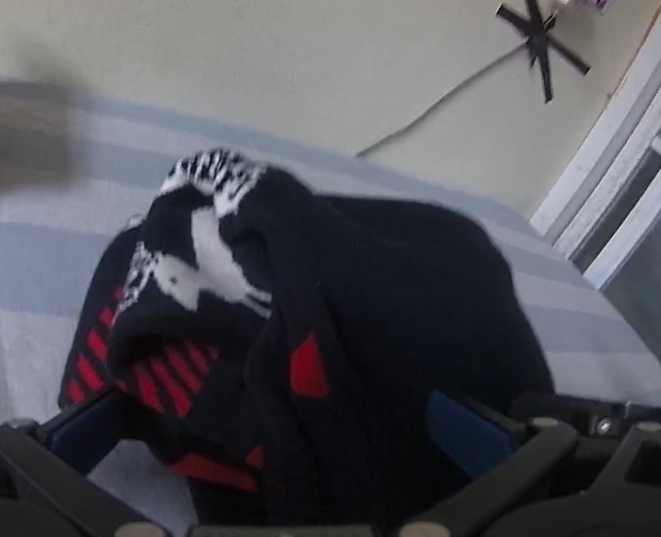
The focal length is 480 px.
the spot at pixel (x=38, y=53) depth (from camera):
34 centimetres.
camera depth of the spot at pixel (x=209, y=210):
17 centimetres.
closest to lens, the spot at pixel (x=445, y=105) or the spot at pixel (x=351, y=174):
The spot at pixel (x=351, y=174).
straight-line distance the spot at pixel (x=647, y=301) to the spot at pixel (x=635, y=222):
13 centimetres.
